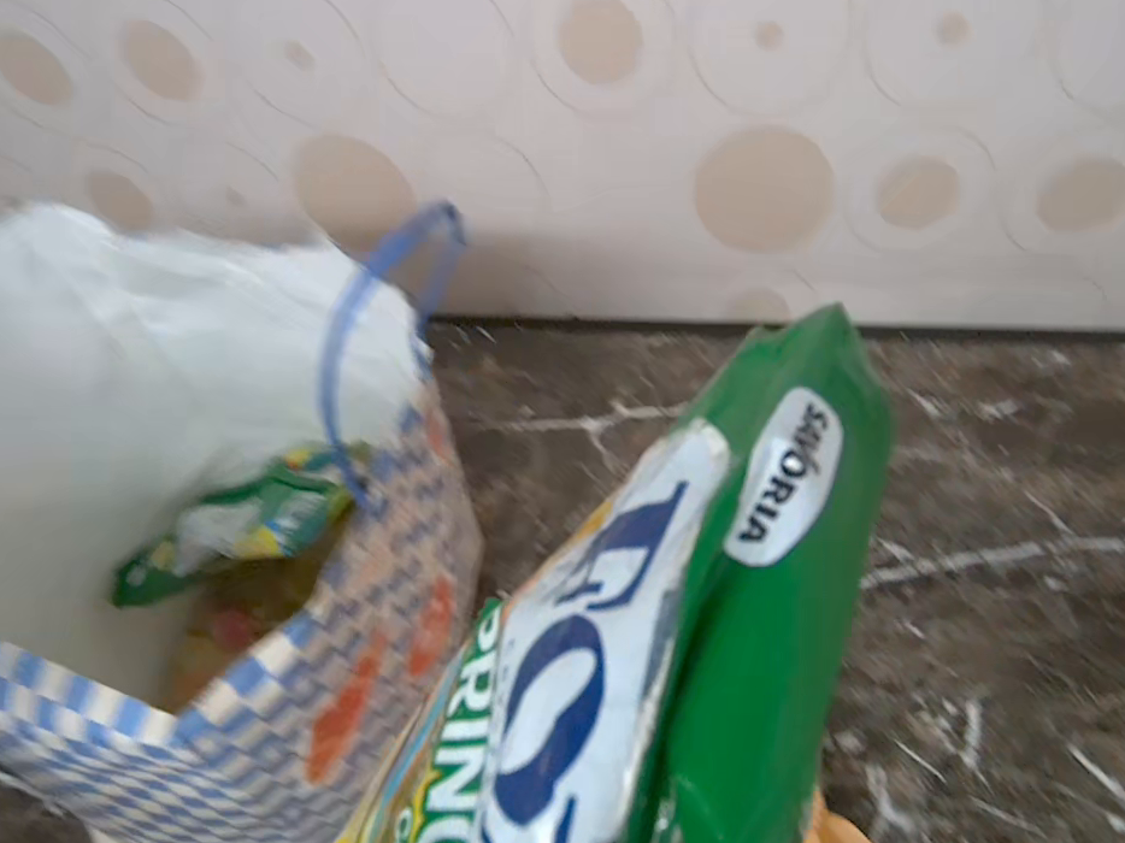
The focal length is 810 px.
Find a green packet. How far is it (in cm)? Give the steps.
Pixel: (261, 519)
Opposite edges: (110, 598), (343, 477)
Span in the image = sqrt((343 - 110)^2 + (598 - 477)^2) = 263 px
True span ≈ 16.1 cm
Depth = focal length * true span / span in the image = 810 * 16.1 / 263 = 49.6 cm
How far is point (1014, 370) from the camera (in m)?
0.615
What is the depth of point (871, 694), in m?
0.498
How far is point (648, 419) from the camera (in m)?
0.634
